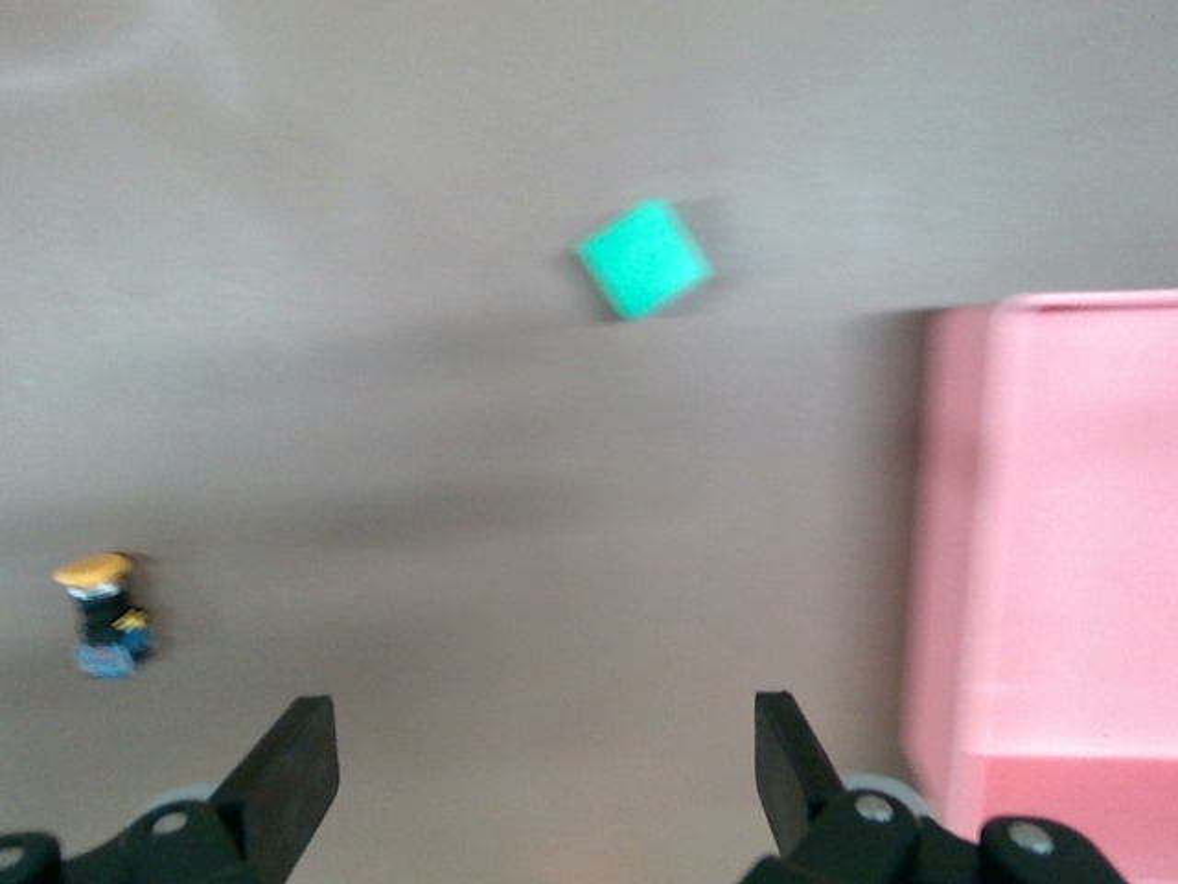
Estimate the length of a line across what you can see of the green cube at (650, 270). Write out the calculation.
Physical size ~ 5.2 cm
Edge pixels: (616, 217), (670, 301)
Apparent size = sqrt((670 - 616)**2 + (301 - 217)**2) = 100 px
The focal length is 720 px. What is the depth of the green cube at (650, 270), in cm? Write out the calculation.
Distance = focal length * physical size / apparent size = 720 * 5.2 / 100 = 37.4 cm
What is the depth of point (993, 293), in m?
0.42
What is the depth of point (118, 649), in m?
0.48
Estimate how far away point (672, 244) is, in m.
0.38
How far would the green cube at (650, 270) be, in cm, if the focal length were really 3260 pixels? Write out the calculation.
Distance = focal length * physical size / apparent size = 3260 * 5.2 / 100 = 169.5 cm
